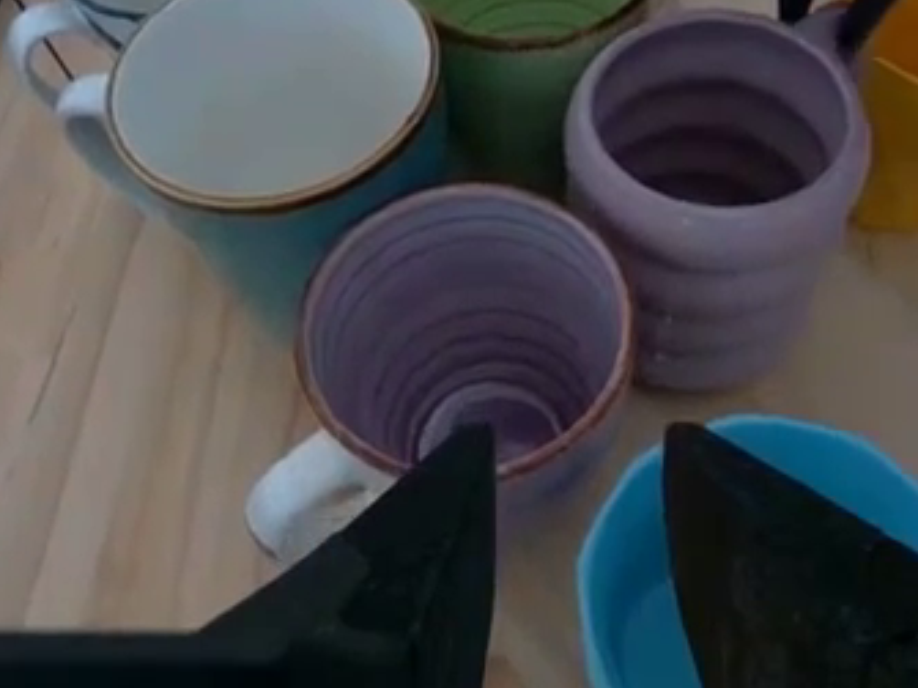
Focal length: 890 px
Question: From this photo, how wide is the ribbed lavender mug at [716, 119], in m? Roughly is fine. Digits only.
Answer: 0.08

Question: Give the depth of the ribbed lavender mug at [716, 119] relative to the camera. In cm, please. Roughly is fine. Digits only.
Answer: 28

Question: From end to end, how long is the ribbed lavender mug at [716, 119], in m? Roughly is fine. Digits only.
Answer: 0.12

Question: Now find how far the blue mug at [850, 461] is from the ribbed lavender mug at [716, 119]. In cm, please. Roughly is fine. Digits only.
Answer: 12

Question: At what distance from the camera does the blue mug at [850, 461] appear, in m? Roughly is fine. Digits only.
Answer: 0.21

